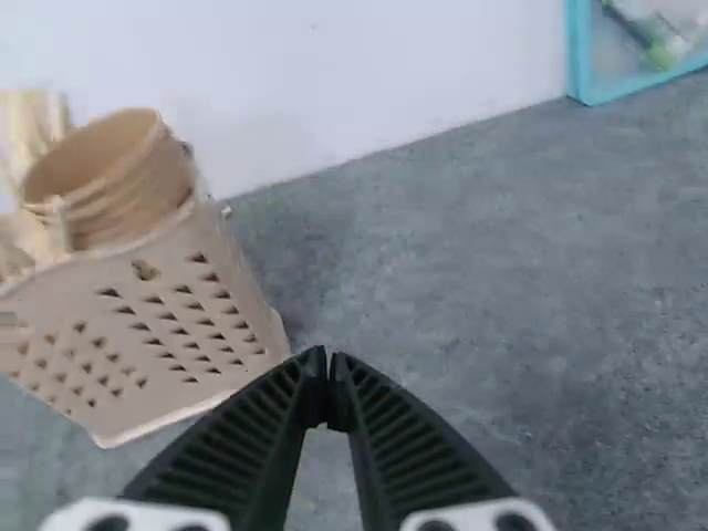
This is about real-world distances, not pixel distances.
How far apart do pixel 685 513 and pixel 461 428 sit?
115 mm

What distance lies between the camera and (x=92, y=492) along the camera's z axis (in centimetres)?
32.0

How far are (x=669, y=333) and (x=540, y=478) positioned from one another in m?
0.121

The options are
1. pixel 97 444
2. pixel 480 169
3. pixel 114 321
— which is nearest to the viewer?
pixel 114 321

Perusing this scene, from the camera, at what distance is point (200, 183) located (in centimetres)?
25.2

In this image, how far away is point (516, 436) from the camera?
28.4cm

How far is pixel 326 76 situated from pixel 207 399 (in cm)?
30.1

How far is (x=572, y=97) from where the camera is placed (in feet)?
1.561

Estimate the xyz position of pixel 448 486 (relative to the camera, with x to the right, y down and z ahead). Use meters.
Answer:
(0.014, 0.036, 0.082)

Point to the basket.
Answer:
[145,333]

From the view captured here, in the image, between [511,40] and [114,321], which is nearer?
[114,321]

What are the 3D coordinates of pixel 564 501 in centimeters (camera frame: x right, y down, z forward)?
(10.3, 12.2, 25.9)

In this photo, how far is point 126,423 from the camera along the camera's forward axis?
13.03 inches

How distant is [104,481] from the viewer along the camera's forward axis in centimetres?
32.3

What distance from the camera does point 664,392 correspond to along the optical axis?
28.3 cm

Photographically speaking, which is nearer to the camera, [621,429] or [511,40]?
[621,429]

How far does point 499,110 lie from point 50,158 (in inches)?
16.03

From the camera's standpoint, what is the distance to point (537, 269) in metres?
0.353
